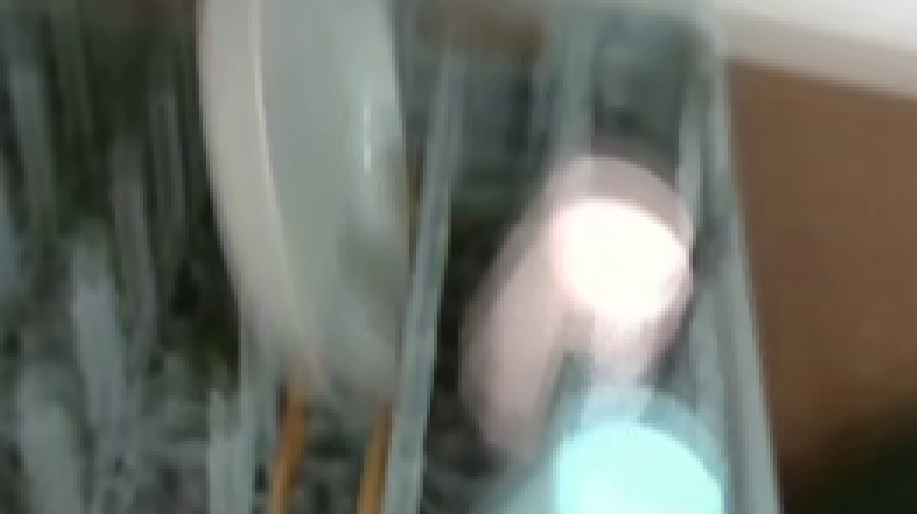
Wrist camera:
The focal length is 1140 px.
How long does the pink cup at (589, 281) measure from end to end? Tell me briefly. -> Judging from the image, the pink cup at (589, 281) is about 11.7 centimeters long.
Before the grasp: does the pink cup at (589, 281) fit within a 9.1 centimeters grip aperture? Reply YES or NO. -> YES
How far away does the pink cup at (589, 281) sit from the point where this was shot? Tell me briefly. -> The z-distance from the camera to the pink cup at (589, 281) is 38.1 centimeters.
